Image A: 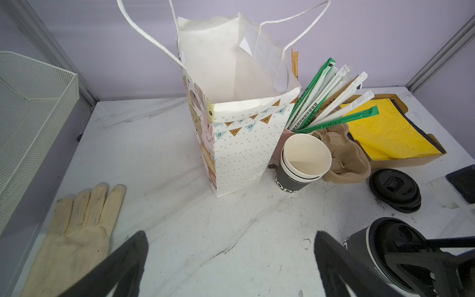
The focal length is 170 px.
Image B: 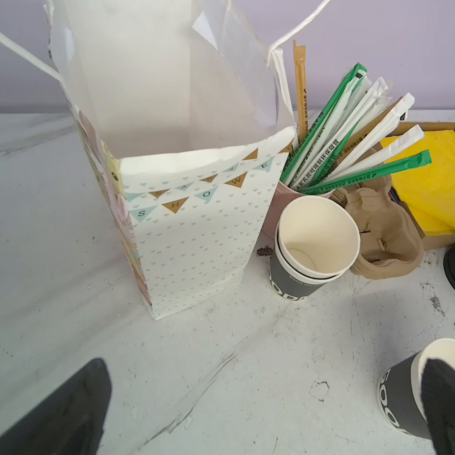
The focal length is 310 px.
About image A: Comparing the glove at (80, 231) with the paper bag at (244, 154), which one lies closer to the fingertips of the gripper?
The paper bag
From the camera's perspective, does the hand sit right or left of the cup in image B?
Left
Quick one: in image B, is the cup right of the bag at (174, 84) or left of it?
Right
